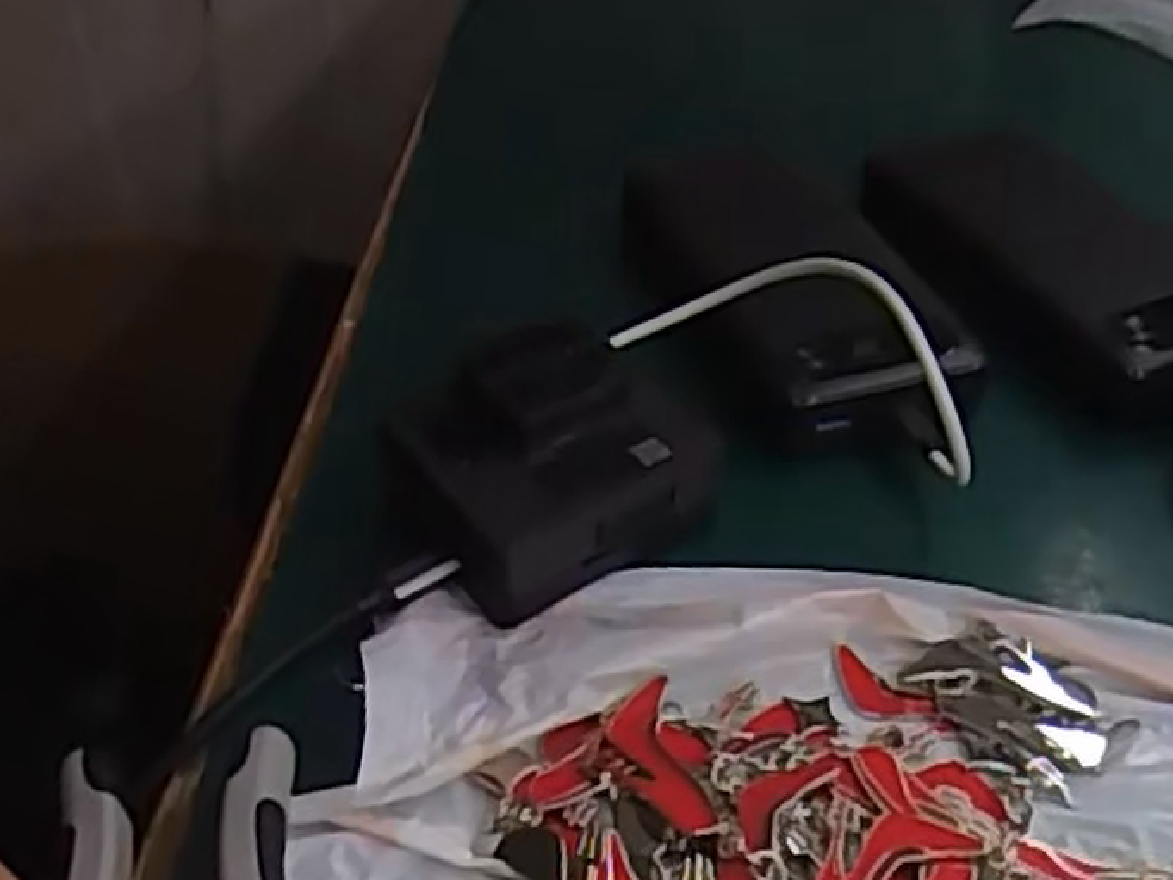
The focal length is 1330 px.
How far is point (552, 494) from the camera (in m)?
0.358
